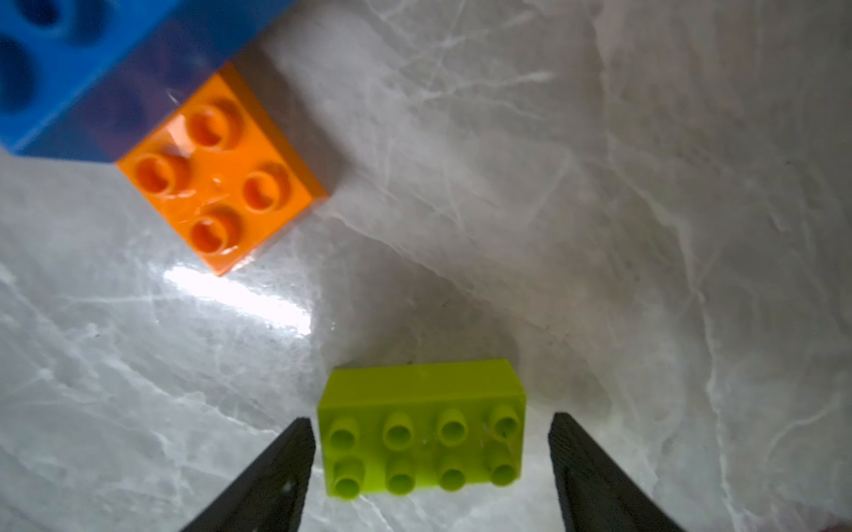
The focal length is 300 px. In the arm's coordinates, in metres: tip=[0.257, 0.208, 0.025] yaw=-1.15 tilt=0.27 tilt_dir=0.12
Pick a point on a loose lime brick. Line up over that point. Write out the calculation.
Loose lime brick: at (422, 444)
Where the gripper would land: (425, 435)
Error right in the picture ≈ -0.001 m
Error up in the picture ≈ -0.001 m
Picture right, in the arm's axes = (cos(yaw), sin(yaw)) = (cos(-1.15), sin(-1.15)) = (0.408, -0.913)
Picture up, in the arm's axes = (-sin(yaw), cos(yaw)) = (0.913, 0.408)
Move = error right * picture right + error up * picture up = -0.001 * (0.408, -0.913) + (-0.001) * (0.913, 0.408) = (-0.001, 0.001) m
Target = tip + move = (0.257, 0.208) + (-0.001, 0.001) = (0.256, 0.209) m
Distance to move = sqrt((-0.001)^2 + 0.001^2) = 0.001 m
Lined up already (within 0.02 m)? 0.001 < 0.02, so yes
